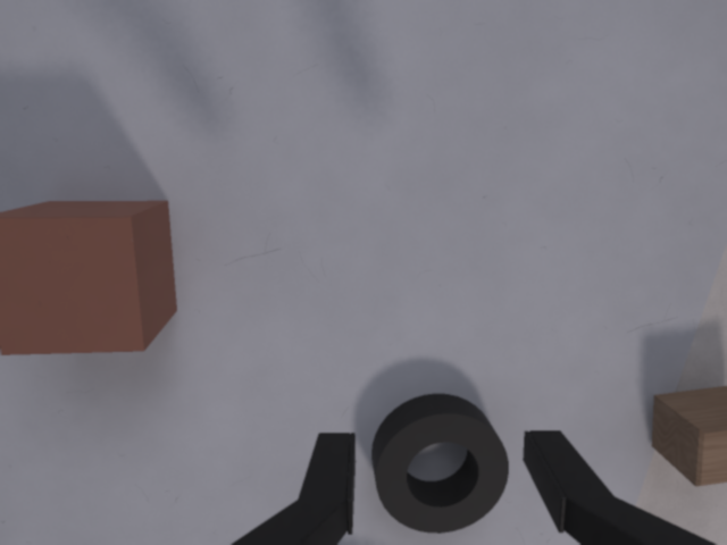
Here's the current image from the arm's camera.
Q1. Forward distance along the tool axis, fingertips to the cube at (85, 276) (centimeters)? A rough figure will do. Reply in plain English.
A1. Approximately 3 cm.

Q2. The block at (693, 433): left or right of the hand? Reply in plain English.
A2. Easy: right.

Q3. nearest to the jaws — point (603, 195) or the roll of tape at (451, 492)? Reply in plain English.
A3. It would be the roll of tape at (451, 492).

